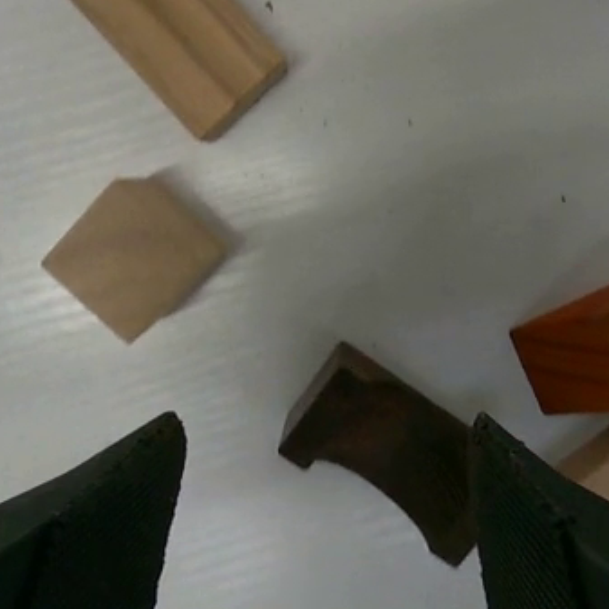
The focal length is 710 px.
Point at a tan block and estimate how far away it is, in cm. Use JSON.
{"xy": [136, 257], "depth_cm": 17.3}
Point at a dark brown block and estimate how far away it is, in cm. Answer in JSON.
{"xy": [360, 420], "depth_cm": 19.3}
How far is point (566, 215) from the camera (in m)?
0.198
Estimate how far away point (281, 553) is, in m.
0.224
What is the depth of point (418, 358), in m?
0.208
